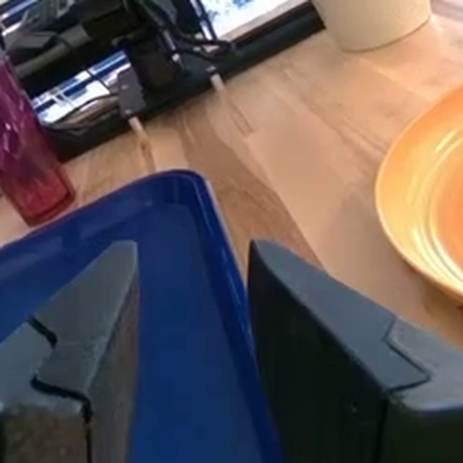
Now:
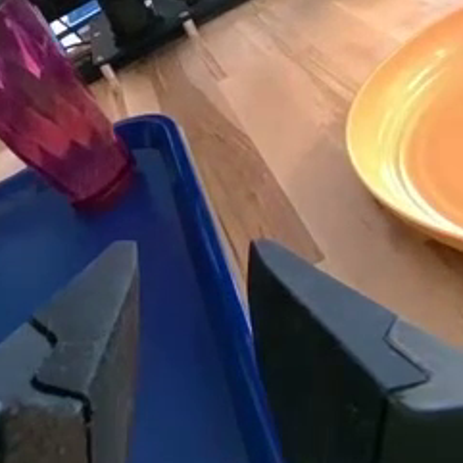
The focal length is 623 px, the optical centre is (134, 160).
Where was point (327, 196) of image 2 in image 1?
[357, 257]
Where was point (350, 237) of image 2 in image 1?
[382, 300]
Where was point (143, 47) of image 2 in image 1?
[170, 100]
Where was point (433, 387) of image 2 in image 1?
on the gripper
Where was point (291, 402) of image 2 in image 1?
on the gripper
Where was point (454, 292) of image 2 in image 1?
out of view
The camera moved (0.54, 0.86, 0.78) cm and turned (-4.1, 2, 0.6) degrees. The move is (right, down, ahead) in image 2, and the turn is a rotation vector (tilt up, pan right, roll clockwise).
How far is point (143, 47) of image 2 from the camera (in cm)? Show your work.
Same point in image 1: (170, 100)
Lens distortion: small
Corrected for the turn = (170, 100) rotated by (4.1, -2, -0.6) degrees = (148, 54)
Disparity in y = 54 - 47 = 7 px, too small to triangulate
Depth ~ 72.0 cm
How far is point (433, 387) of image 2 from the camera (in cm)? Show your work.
Same point in image 1: it moves with the camera, so can't triangulate
Depth ~ 5.9 cm
